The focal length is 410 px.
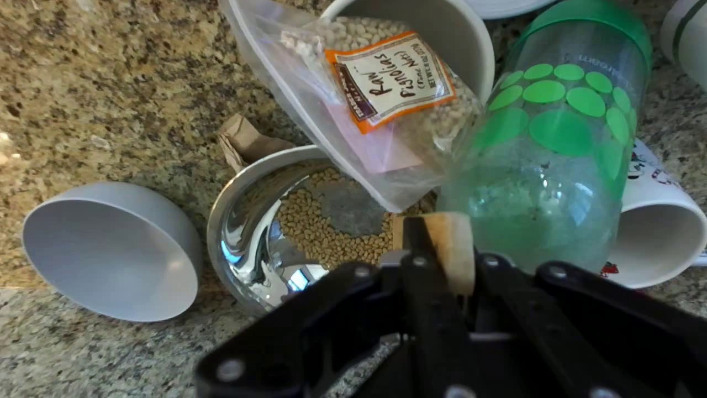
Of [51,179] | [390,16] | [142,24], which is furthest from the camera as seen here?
[51,179]

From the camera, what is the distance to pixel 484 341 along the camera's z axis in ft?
0.312

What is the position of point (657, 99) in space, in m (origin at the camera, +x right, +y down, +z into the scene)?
(0.252, -0.083, 0.339)

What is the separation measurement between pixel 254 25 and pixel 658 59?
312mm

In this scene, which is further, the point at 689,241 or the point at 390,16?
the point at 689,241

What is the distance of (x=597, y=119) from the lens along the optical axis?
202 millimetres

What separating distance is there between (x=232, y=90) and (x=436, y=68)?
0.182m

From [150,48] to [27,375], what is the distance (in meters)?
0.377

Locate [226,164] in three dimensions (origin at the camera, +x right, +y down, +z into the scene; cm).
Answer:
(-12.8, -3.5, 39.9)

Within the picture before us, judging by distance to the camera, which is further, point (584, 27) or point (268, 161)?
point (268, 161)

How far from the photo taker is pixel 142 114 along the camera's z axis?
37.4cm

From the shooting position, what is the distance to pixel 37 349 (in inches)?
18.19

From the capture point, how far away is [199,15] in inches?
12.60

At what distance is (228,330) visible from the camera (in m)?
0.467

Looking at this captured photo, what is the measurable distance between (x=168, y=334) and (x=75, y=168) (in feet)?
0.679

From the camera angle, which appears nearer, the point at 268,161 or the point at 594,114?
the point at 594,114

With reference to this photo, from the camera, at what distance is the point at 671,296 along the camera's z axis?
468mm

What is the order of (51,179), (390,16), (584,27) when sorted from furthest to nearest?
(51,179) → (390,16) → (584,27)

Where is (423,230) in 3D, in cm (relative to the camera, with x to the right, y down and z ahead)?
(2.5, 1.2, 15.3)

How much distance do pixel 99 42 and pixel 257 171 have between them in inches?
6.88

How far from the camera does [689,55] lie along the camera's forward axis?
0.280 metres

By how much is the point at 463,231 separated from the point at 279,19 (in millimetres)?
165

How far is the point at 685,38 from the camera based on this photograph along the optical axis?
0.933ft
